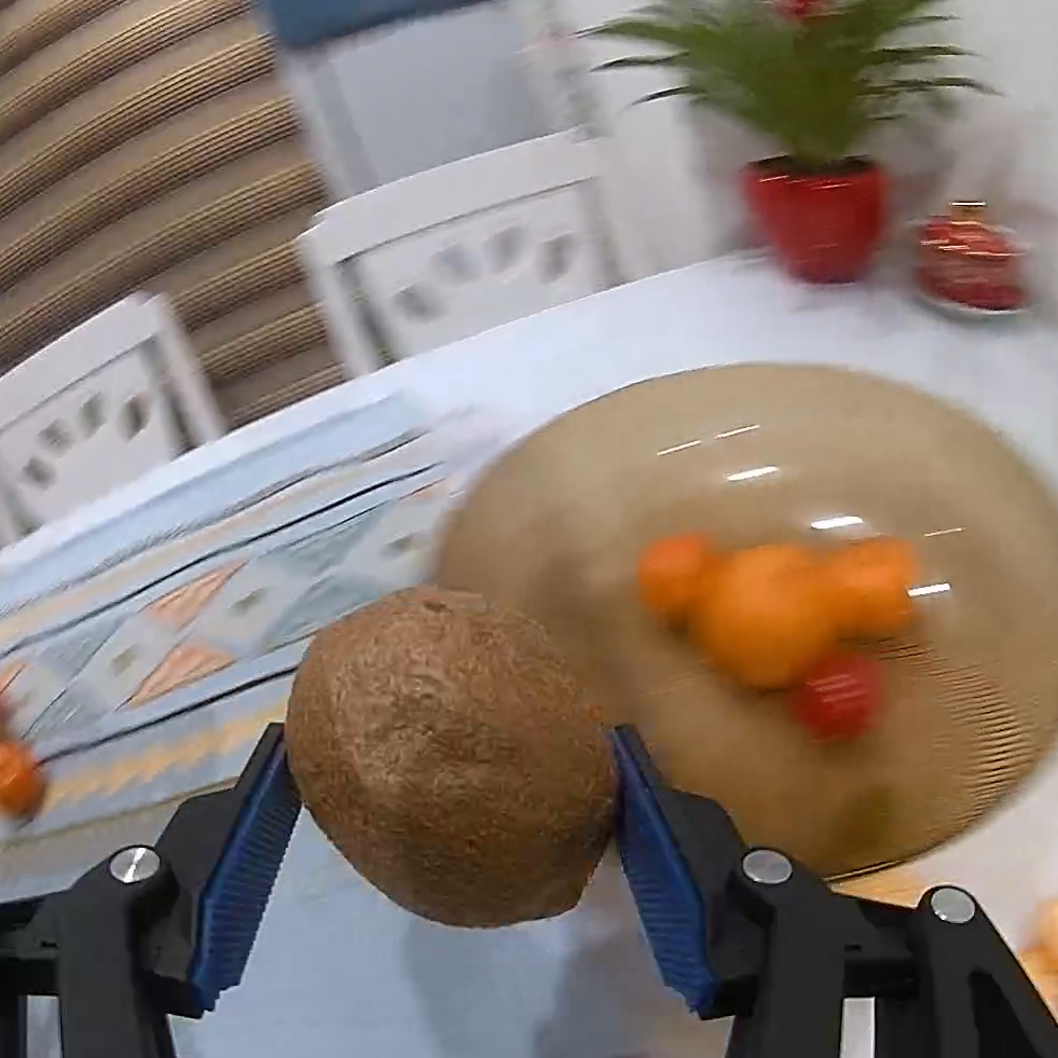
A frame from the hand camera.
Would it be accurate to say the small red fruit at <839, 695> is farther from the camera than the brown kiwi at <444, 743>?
Yes.

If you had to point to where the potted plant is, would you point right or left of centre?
Right.

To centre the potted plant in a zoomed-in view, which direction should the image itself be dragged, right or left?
Left.

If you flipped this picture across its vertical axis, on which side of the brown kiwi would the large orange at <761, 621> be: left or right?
Left.

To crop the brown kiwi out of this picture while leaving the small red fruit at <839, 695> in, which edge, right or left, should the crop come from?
Left.

